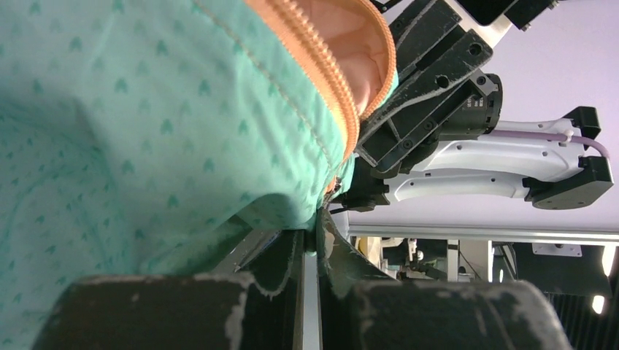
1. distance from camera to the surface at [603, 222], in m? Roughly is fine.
Approximately 0.74 m.
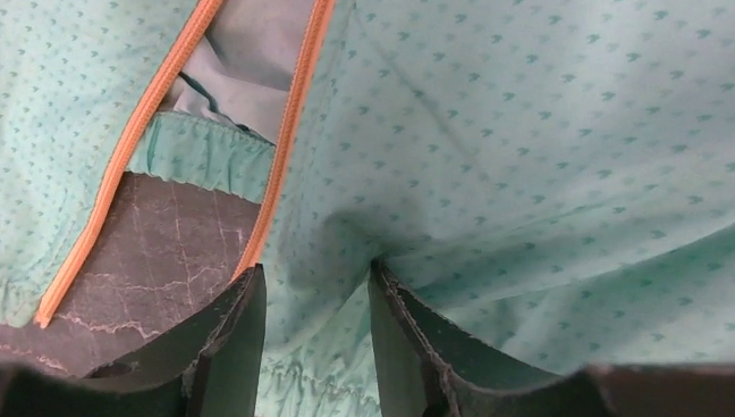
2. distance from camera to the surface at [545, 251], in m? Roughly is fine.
Approximately 0.13 m.
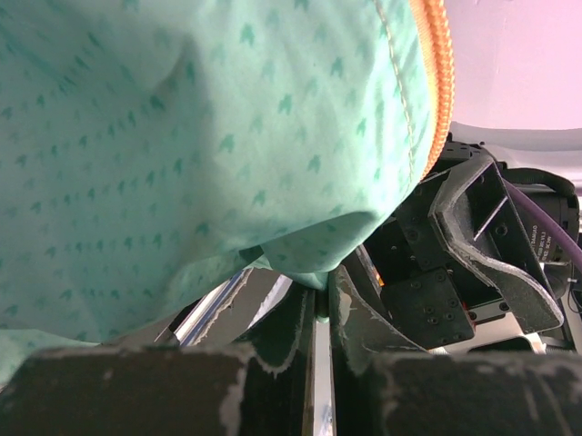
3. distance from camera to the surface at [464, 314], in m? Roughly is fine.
Approximately 0.22 m.
